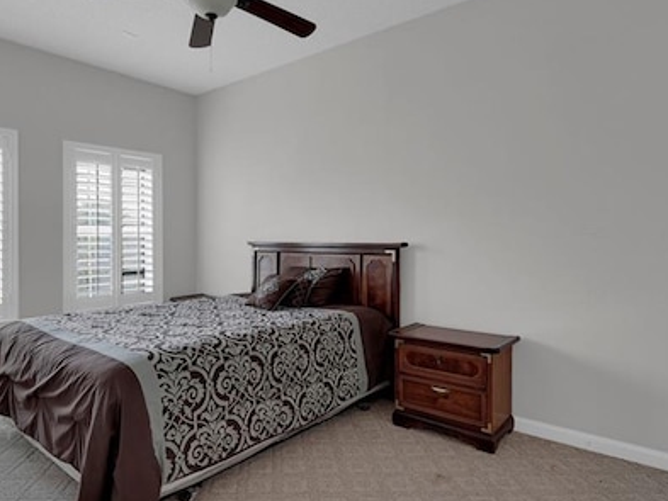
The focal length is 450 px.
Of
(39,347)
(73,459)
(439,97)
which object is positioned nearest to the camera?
(73,459)

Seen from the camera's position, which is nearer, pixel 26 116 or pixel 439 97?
pixel 439 97

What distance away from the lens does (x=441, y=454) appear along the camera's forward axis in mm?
2695

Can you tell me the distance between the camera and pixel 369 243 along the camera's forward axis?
3725 mm

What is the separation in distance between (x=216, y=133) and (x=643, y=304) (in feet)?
14.2

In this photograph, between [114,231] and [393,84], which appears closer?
[393,84]

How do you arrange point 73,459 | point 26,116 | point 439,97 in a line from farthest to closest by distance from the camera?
point 26,116, point 439,97, point 73,459

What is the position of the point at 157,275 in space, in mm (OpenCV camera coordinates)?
(-1985, 282, 5052)

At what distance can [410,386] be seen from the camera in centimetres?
303

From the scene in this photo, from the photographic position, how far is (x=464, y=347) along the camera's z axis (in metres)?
2.78

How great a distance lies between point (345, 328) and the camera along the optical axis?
3.22m

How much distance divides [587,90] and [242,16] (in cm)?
243

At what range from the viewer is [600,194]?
8.85 ft

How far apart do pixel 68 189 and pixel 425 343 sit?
3.59 meters

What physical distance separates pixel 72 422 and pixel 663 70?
350 centimetres

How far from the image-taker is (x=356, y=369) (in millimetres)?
3229

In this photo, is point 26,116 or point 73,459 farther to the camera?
point 26,116

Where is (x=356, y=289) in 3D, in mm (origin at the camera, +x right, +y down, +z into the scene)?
(179, 321, 3779)

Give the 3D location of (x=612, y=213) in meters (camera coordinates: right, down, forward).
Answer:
(1.61, -0.22, 2.66)

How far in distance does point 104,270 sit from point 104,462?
10.3 ft

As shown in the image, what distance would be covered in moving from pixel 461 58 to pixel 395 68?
550mm

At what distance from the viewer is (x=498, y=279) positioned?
122 inches

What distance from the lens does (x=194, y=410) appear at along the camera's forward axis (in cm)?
218
